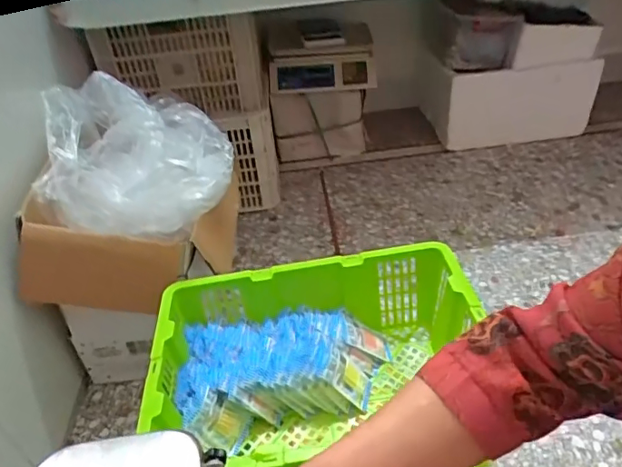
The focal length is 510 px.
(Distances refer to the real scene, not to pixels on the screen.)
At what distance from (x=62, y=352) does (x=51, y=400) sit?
0.305ft

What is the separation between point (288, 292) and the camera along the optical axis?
88.6cm

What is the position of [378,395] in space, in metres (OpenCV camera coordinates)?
(0.108, 0.260, 0.822)

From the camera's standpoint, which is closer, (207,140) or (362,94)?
(207,140)

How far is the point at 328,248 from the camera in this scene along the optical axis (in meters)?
1.488

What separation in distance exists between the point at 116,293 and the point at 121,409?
0.273m

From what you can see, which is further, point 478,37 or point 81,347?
point 478,37

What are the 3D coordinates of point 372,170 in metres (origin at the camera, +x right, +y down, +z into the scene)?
(0.228, -0.233, 1.891)

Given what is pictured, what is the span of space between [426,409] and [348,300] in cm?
55.6

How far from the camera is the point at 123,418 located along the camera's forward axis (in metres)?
1.020

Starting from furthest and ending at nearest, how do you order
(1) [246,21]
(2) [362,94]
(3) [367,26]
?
(2) [362,94]
(3) [367,26]
(1) [246,21]

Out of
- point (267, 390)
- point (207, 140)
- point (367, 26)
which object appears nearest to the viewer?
point (267, 390)

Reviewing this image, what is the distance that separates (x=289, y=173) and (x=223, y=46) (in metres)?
0.648

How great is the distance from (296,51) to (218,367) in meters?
1.164

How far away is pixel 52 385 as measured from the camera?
96.0 cm

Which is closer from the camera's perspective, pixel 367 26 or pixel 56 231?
pixel 56 231

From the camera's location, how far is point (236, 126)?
1.467m

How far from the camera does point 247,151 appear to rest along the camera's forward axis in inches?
59.90

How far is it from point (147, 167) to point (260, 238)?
0.705 metres

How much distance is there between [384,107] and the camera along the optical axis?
2.204m

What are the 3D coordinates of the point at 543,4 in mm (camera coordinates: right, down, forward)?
(684, -672, 1508)

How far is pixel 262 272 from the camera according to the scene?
2.837ft

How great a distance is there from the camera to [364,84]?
1.826 meters
